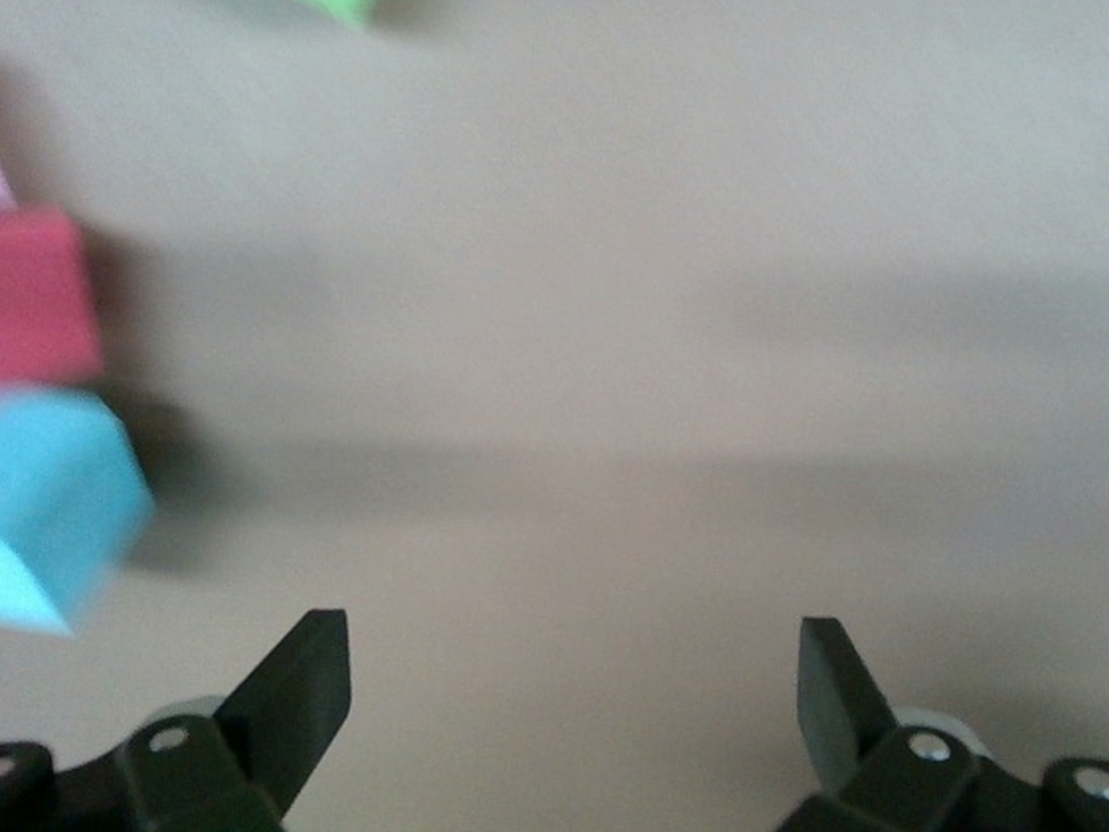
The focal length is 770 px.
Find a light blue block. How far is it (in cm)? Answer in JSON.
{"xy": [66, 487], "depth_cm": 27.1}
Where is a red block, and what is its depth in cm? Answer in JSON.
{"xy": [38, 307], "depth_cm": 27.9}
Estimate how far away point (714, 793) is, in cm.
36.9
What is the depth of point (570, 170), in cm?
30.0
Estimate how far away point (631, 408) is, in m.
0.323
